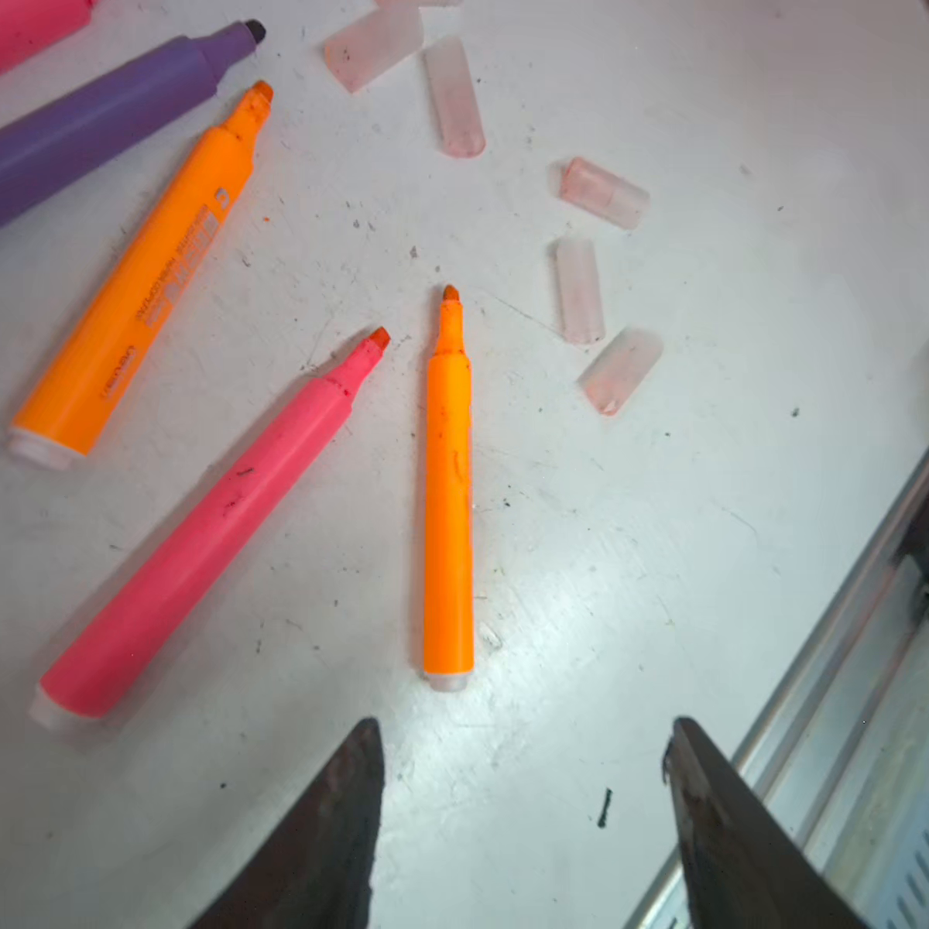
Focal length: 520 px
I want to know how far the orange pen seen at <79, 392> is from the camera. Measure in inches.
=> About 4.9 inches.
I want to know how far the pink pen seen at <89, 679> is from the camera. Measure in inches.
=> About 4.7 inches.
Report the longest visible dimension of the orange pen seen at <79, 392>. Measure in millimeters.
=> About 117 millimeters.
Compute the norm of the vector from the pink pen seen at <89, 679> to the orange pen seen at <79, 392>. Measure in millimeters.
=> Approximately 63 millimeters.
